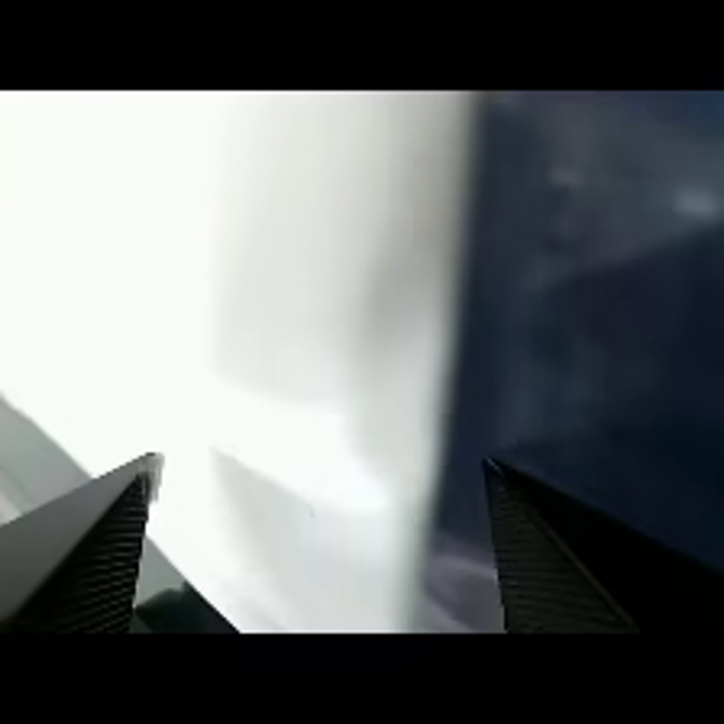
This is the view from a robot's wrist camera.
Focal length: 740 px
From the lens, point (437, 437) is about 192mm away.
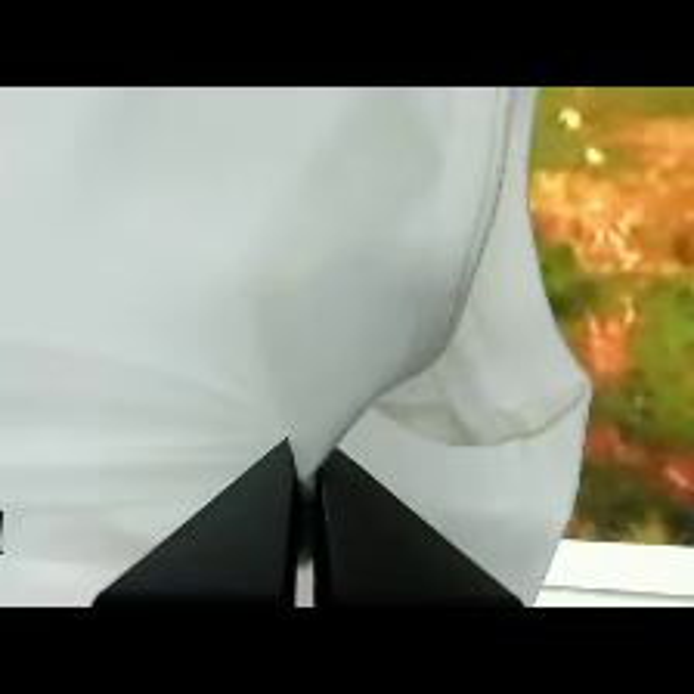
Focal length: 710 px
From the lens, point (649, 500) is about 256mm away.
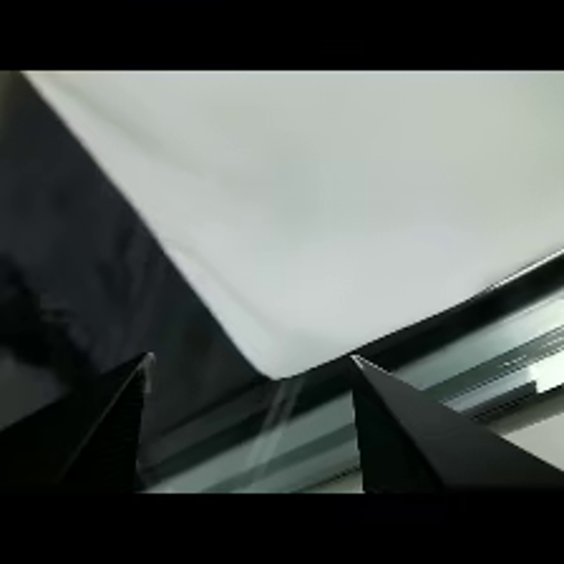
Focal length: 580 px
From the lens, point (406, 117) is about 240mm away.
